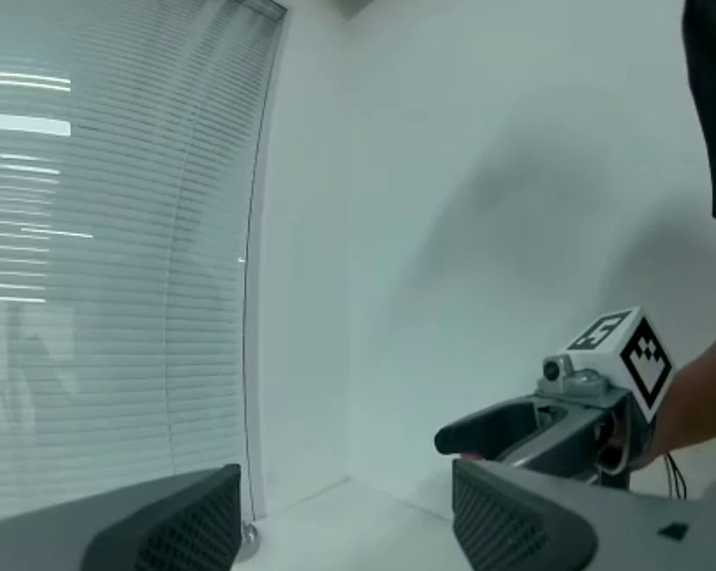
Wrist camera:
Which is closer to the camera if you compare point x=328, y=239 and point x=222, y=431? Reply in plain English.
Of point x=328, y=239 and point x=222, y=431, the one in front from the camera's view is point x=222, y=431.
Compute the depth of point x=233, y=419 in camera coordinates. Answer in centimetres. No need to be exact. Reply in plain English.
The image puts point x=233, y=419 at a depth of 48 cm.
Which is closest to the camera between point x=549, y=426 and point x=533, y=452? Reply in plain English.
Weighing point x=549, y=426 against point x=533, y=452 for camera distance, the nearer is point x=533, y=452.
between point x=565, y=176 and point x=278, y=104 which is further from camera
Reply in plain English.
Given point x=565, y=176 and point x=278, y=104, the farther one from the lens is point x=278, y=104.
